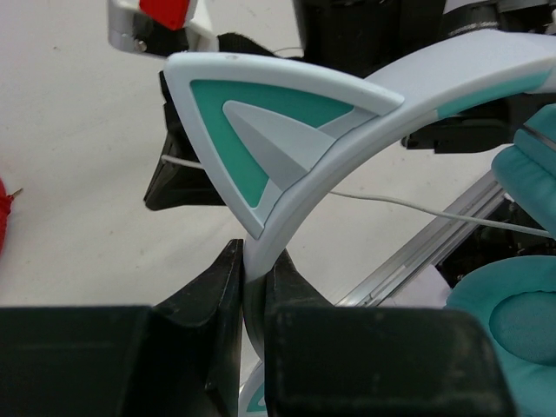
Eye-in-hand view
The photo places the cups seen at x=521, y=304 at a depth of 16.1cm.
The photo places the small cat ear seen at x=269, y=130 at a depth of 8.2cm.
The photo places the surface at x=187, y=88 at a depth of 7.5cm.
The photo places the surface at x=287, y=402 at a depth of 3.2cm.
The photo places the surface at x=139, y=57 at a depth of 51.6cm.
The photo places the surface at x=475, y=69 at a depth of 7.4cm.
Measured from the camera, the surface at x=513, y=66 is 7.1cm away.
